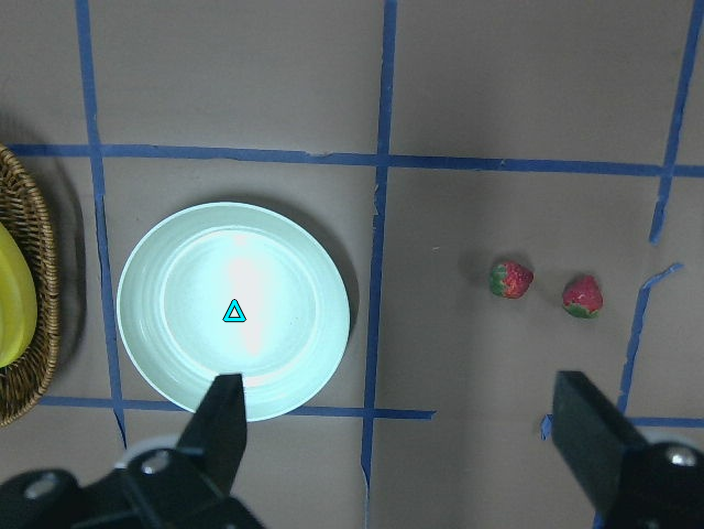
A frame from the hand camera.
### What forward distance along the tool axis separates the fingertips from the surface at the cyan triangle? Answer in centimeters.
Approx. 28.6cm.

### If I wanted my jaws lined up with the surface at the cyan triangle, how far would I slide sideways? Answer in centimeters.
Looks like 13.0cm left.

